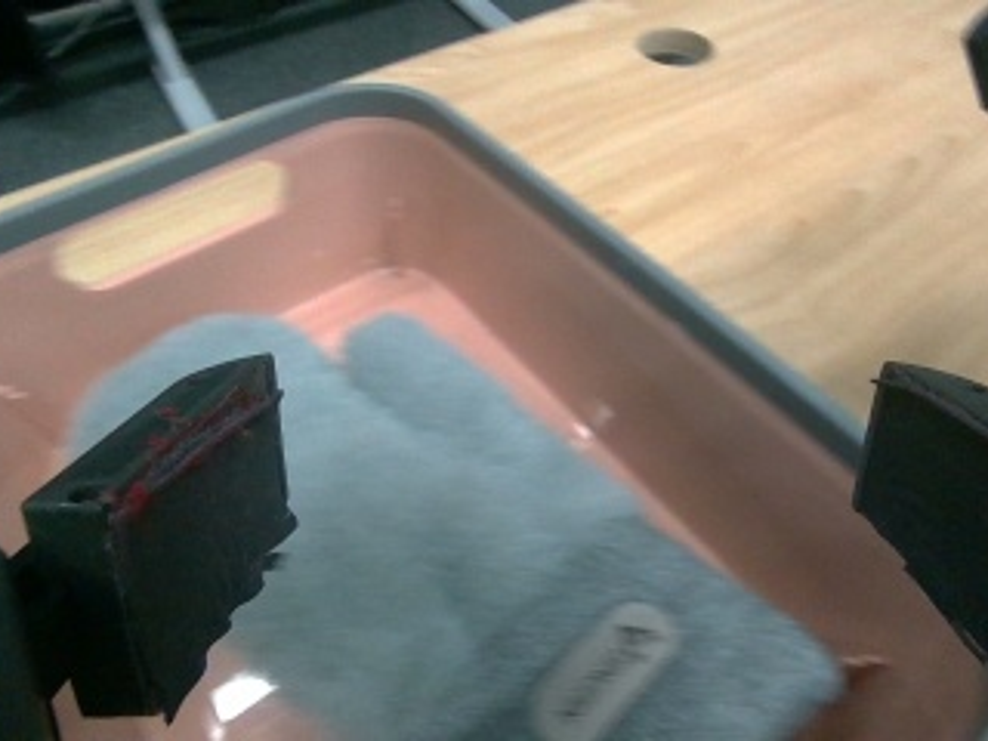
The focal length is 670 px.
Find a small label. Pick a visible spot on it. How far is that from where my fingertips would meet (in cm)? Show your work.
Where the fingertips would meet: at (566, 415), depth ~ 11.4 cm
Small label: at (594, 686), depth ~ 14.3 cm
Forward = object depth - fingertip depth = 14.3 - 11.4 = 2.9 cm
Right of the fingertips ~ 0.9 cm
Down from the fingertips ~ 6.0 cm
Total distance = sqrt(forward**2 + right**2 + down**2) = sqrt(2.9**2 + 0.9**2 + 6.0**2) = 6.7 cm
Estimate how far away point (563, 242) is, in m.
0.22
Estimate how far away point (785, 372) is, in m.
0.17
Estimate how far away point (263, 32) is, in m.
1.61
